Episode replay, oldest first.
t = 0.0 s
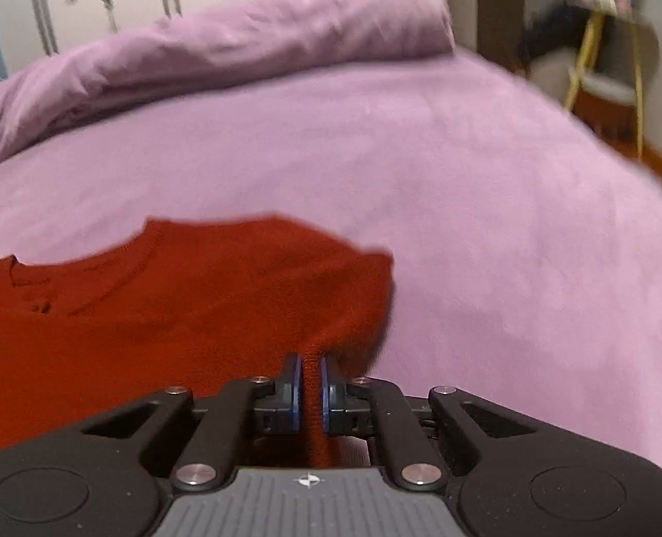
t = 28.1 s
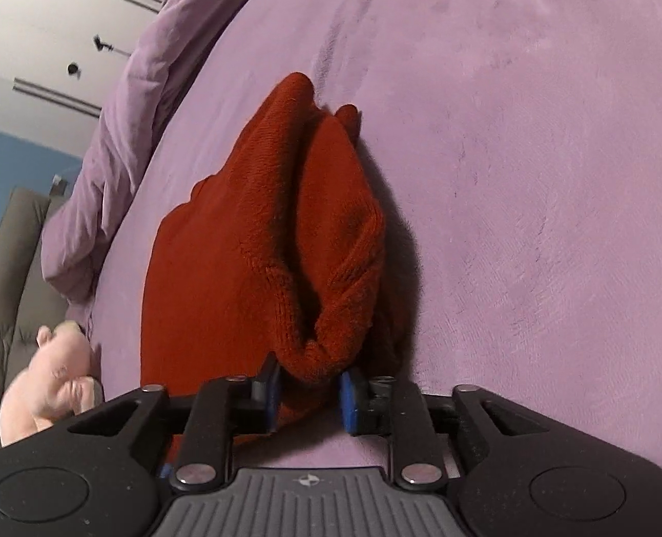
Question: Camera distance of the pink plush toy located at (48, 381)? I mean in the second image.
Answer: 60.5 centimetres

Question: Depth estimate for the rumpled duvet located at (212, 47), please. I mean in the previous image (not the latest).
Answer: 56.7 centimetres

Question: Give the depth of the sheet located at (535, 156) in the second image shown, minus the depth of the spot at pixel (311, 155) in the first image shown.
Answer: -22.0 centimetres

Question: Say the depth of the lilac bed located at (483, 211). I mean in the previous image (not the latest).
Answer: 25.9 centimetres

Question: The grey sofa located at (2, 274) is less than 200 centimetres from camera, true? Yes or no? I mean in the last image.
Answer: yes

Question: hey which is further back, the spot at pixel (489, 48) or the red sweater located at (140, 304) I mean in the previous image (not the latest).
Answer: the spot at pixel (489, 48)

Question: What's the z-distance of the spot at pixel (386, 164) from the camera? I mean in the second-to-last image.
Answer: 31.9 centimetres

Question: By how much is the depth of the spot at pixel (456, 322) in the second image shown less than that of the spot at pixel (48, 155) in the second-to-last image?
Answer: 37.8 centimetres

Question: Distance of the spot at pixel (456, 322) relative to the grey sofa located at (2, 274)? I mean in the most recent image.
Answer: 182.8 centimetres

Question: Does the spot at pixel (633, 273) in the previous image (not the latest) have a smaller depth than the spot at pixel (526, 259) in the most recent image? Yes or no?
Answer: no

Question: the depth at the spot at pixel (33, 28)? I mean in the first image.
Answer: 135.2 centimetres

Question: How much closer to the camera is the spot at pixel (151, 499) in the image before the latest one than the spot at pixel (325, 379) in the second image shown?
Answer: 8.8 centimetres

